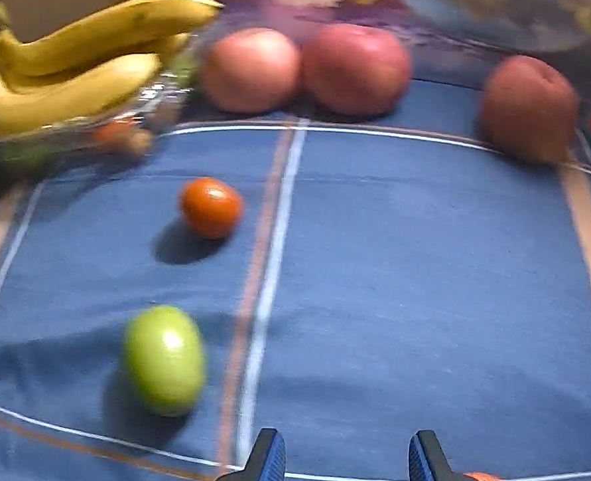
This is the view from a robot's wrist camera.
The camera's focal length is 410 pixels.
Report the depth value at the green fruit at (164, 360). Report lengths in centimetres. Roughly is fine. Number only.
16
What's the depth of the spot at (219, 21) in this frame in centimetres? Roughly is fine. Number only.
31
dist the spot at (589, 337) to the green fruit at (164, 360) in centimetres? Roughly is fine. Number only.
22
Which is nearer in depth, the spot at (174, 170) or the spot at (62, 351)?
spot at (62, 351)
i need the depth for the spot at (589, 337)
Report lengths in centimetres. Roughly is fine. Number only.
18
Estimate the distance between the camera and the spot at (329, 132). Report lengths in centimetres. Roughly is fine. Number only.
28
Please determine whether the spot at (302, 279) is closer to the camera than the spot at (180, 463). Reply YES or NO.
NO
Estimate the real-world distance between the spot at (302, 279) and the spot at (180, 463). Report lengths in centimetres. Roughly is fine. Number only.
11
